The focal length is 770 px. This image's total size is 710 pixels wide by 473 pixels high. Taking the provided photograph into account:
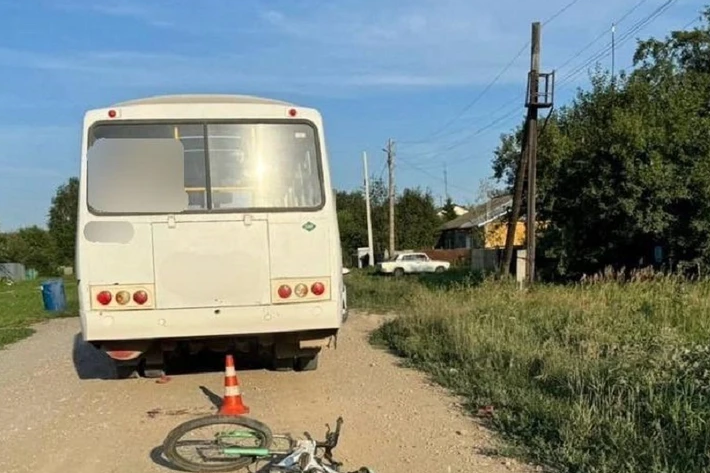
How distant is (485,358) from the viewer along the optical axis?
9.39 meters

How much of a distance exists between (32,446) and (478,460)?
12.5 feet

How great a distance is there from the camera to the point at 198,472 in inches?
226

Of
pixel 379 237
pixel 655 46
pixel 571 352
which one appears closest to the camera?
pixel 571 352

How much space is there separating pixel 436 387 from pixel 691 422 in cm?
366

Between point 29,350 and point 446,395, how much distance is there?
9.19m

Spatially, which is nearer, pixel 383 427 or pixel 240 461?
pixel 240 461

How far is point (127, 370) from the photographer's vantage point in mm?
9606

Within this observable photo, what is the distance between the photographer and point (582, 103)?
93.8ft

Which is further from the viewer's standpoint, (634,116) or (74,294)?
(74,294)

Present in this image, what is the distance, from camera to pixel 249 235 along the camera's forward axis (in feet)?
26.6

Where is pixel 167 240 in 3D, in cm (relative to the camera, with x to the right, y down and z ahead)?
(-194, 4, 800)

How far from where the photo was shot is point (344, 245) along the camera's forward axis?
67.6 metres

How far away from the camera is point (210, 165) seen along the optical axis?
8216mm

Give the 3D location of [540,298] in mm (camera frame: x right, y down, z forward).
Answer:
(3448, 1152, 14354)

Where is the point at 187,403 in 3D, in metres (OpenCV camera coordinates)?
(-1.79, 1.78, 8.28)

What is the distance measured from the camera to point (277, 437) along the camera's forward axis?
665 cm

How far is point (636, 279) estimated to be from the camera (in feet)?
49.1

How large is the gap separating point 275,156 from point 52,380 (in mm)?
4687

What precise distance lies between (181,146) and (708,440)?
18.6 ft

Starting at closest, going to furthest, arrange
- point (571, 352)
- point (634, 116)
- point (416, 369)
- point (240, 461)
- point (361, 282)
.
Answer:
point (240, 461), point (571, 352), point (416, 369), point (634, 116), point (361, 282)

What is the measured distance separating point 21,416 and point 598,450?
18.9 ft

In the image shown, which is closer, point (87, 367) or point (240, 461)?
point (240, 461)
